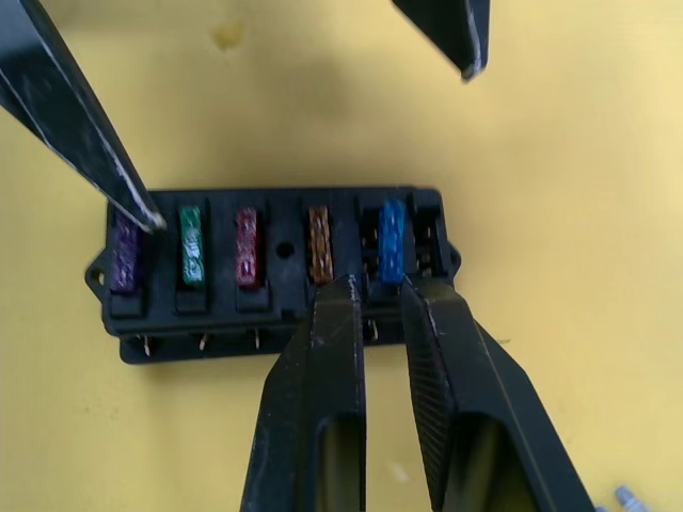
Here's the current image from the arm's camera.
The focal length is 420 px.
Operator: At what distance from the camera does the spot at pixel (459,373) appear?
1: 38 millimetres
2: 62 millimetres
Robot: 2
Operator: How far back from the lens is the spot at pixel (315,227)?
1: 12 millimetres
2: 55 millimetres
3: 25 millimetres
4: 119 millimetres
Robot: 4
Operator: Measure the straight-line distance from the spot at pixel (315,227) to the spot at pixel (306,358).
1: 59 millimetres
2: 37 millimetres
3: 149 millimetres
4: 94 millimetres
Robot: 1
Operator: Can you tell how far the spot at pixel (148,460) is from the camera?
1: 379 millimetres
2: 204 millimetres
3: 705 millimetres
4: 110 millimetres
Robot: 4
